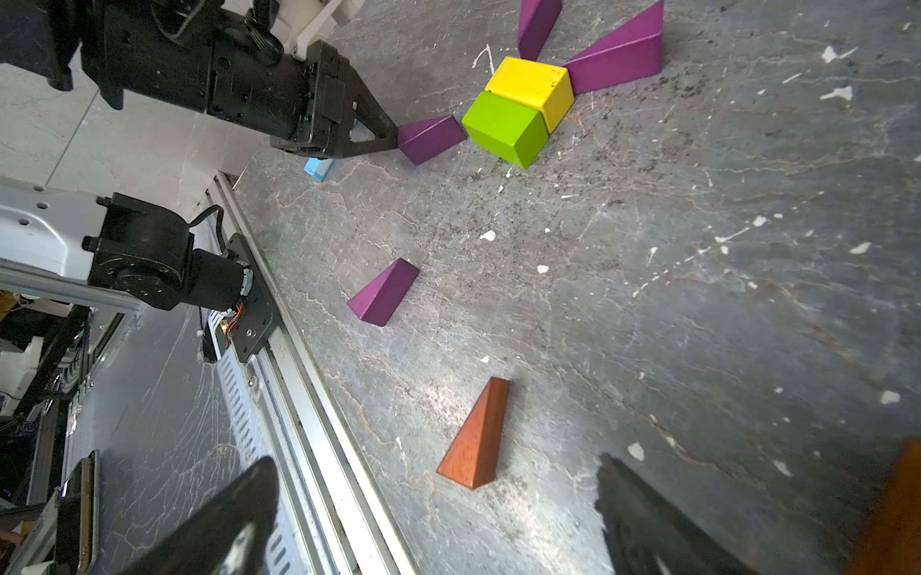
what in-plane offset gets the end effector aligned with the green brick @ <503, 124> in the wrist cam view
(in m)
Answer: right 0.042 and up 0.082
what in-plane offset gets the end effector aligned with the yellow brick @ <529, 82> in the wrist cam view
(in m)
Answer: right 0.061 and up 0.109
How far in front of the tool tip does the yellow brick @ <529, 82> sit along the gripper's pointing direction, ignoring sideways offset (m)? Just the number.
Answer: 0.215
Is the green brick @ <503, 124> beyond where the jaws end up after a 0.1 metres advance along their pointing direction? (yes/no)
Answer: yes
